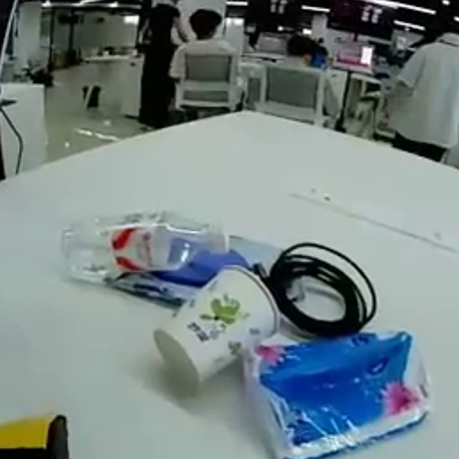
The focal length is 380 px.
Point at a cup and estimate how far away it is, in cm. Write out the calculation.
Pixel: (214, 322)
Edges: (196, 296), (238, 356)
Apparent size = √((238 - 196)² + (356 - 296)²) = 73 px
Physical size ≈ 5.4 cm
Depth = focal length × physical size / apparent size = 380 × 5.4 / 73 = 28.1 cm
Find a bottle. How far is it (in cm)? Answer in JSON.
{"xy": [148, 251], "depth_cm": 35.3}
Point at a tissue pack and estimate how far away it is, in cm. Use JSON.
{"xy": [337, 390], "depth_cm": 26.5}
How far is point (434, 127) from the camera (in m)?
2.00
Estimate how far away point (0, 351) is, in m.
0.26
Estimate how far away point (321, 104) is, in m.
2.29
